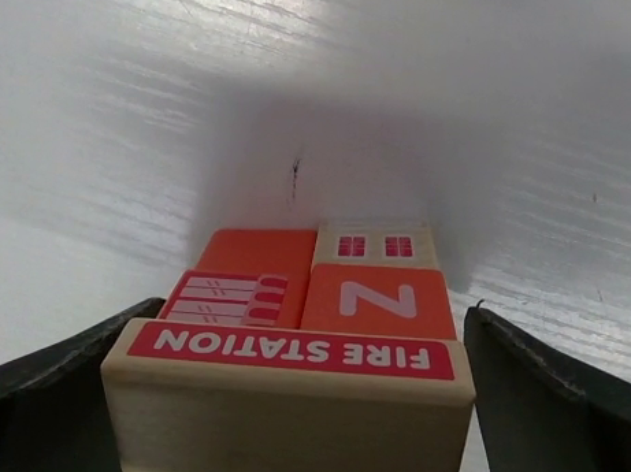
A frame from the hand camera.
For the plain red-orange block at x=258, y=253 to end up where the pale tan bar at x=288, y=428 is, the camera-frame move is 12 millimetres to the right, 29 millimetres down and 49 millimetres back.
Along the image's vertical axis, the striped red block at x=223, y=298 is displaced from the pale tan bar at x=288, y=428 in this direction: up.
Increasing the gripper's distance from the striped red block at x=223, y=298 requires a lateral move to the right.
